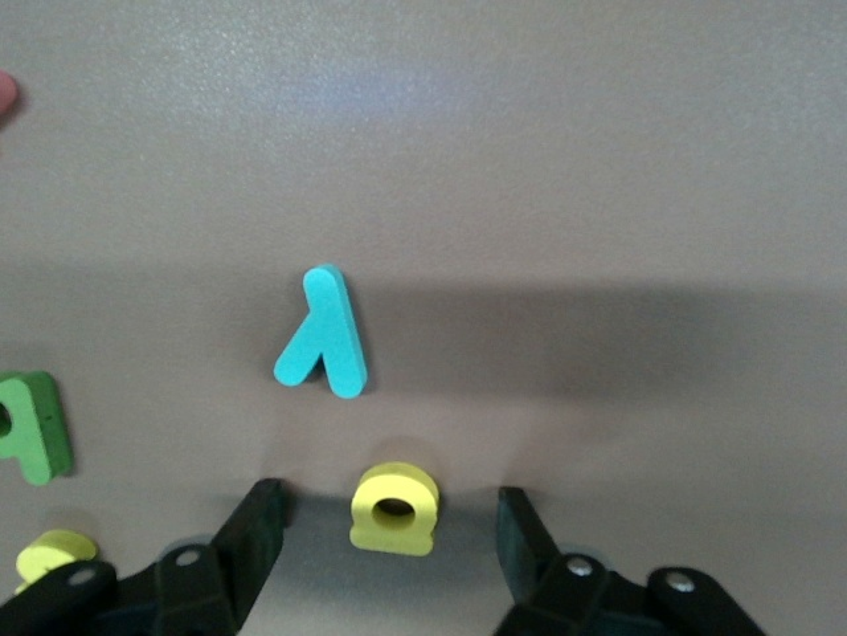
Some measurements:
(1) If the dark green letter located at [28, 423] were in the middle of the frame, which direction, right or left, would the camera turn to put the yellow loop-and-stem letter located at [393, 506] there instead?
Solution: right
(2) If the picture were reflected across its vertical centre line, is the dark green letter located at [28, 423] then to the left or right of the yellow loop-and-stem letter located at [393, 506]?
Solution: right
